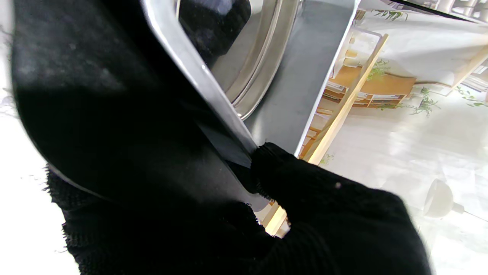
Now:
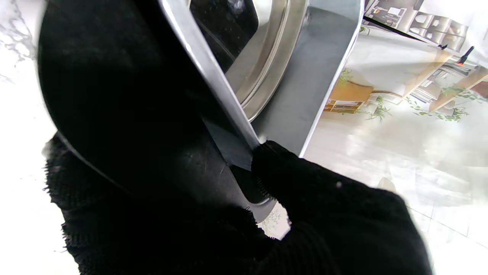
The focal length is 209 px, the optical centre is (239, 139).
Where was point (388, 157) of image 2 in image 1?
[439, 156]
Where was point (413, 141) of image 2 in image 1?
[469, 137]
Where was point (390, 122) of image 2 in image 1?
[439, 115]
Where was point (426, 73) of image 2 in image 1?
[479, 58]
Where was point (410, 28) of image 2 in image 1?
[452, 8]
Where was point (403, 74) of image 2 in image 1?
[451, 61]
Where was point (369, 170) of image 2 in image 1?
[418, 171]
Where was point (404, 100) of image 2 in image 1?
[454, 90]
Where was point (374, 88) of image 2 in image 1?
[418, 79]
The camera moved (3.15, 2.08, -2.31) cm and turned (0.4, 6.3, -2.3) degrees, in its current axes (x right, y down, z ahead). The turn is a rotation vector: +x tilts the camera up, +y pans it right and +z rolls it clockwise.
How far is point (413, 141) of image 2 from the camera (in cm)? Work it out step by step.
Match in image 1: (469, 137)
Lens distortion: too large to triangulate
Depth ≈ 87.4 cm
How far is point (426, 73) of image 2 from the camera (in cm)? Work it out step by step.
Match in image 1: (479, 58)
Lens distortion: too large to triangulate
Depth ≈ 105.8 cm
